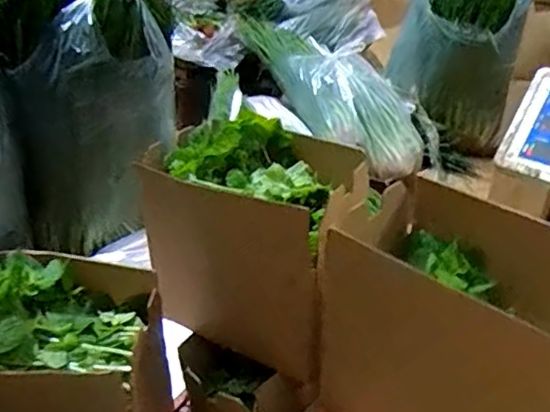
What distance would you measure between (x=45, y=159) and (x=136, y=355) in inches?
26.72

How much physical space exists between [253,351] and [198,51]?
1219 millimetres

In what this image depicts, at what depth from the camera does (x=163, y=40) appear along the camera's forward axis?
1.119 m

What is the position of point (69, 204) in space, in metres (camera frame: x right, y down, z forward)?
(-0.454, -0.004, 1.296)

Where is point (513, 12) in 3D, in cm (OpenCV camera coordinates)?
(61.5, -49.9, 151.8)

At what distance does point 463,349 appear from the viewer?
0.692m

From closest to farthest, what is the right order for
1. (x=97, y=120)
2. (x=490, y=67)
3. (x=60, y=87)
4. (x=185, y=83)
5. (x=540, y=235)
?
(x=540, y=235) < (x=60, y=87) < (x=97, y=120) < (x=490, y=67) < (x=185, y=83)

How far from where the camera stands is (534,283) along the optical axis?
2.167ft

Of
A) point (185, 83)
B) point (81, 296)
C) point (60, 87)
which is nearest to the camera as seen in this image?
point (81, 296)

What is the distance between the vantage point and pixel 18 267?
670 millimetres

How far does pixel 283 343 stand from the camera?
72.7 centimetres

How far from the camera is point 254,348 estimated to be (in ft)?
2.511

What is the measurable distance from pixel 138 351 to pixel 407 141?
39.00 inches

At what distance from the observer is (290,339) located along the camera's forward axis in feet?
2.349

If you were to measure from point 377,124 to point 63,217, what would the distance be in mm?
768

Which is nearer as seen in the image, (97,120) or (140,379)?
(140,379)

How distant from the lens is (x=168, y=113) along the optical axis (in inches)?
47.77

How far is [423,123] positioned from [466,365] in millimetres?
1065

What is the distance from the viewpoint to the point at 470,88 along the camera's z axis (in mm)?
1603

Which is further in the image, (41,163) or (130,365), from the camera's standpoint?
(41,163)

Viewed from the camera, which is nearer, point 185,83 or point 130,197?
point 130,197

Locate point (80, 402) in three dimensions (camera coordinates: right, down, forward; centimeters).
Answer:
(-19.5, 19.7, 59.0)

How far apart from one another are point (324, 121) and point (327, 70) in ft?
0.440
